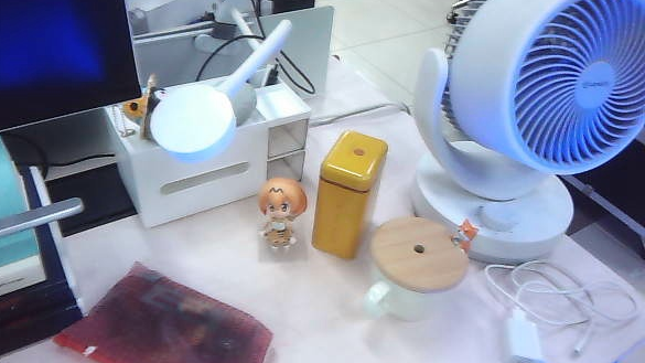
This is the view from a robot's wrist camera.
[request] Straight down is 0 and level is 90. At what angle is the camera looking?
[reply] about 50 deg
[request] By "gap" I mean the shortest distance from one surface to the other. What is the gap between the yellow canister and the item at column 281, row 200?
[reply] about 1.2 centimeters
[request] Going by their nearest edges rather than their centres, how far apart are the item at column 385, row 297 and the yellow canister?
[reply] about 8.1 centimeters
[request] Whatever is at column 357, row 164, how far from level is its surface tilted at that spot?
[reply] about 3 deg
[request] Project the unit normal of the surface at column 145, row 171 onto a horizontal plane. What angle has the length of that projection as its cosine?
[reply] about 1 deg
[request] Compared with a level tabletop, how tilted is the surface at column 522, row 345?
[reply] about 3 deg
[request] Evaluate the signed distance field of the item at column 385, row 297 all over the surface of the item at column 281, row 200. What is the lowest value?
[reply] about 12.3 centimeters
